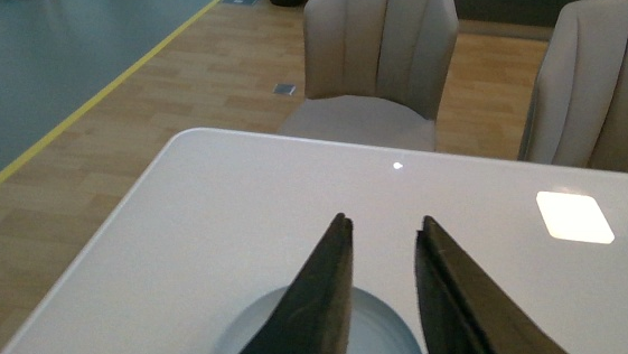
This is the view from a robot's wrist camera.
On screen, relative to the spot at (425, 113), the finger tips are lower.
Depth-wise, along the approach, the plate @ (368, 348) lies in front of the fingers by 0.19 m.
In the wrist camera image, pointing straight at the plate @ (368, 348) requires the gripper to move down.
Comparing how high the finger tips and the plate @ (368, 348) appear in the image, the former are higher.
